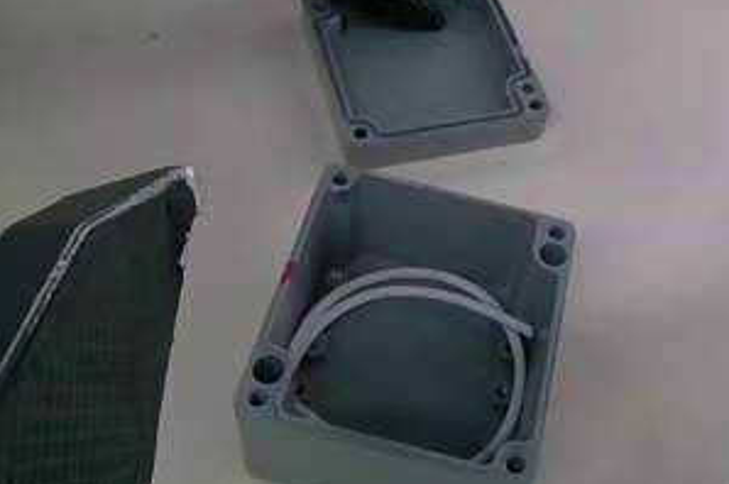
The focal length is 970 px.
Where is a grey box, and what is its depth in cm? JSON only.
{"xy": [404, 382], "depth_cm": 26.4}
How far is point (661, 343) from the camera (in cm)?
29.5
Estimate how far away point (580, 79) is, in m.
0.362
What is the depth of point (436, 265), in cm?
27.5
